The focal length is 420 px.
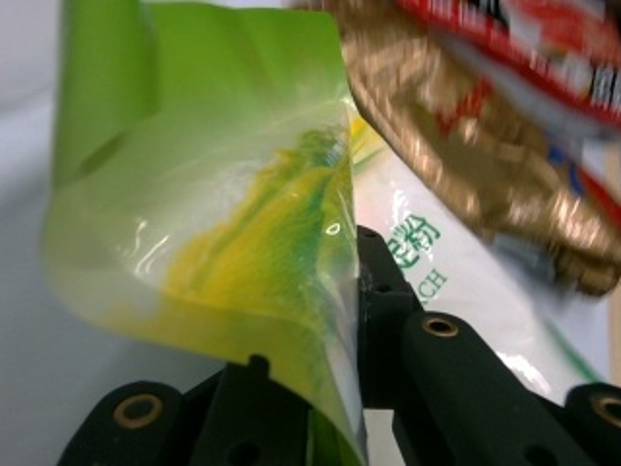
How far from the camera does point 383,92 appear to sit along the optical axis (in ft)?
0.610

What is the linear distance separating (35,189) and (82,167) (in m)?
0.018

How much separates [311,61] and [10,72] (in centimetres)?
10.6

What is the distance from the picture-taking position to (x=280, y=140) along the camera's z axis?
0.497ft

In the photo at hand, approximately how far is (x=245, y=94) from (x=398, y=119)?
6.9 centimetres

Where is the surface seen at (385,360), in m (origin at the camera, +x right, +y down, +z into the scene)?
(0.013, 0.023, 0.077)

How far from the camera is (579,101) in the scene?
0.244 metres

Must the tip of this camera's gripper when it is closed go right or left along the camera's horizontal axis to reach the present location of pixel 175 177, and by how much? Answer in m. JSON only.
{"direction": "left", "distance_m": 0.047}

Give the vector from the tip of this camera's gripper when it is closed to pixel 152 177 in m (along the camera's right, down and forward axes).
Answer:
(-0.053, -0.024, 0.012)

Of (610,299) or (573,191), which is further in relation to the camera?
(610,299)

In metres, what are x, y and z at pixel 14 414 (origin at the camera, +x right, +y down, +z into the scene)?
(-0.073, 0.045, 0.099)

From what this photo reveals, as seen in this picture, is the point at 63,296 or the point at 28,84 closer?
the point at 63,296

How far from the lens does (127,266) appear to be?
0.339 ft

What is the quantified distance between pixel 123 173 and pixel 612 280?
0.618 ft

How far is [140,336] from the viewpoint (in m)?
0.096

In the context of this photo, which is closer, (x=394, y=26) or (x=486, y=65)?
(x=394, y=26)

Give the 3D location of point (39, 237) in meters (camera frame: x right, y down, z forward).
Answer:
(-0.076, 0.001, 0.115)

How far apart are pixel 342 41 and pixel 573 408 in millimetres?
170

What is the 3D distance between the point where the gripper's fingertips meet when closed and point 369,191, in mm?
62

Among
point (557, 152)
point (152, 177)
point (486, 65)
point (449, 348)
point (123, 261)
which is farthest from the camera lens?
point (486, 65)

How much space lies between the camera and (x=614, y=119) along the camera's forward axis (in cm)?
24.6

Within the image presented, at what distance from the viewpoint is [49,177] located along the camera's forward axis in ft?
0.392

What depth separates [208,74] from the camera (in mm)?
144

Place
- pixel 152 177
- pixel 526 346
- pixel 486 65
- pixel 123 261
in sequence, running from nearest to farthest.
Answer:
pixel 123 261
pixel 152 177
pixel 526 346
pixel 486 65

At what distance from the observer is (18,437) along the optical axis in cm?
9.8

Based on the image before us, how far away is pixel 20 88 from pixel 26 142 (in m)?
0.018

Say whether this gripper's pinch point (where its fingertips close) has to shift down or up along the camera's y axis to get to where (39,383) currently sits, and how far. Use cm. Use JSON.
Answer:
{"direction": "down", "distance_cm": 3.1}
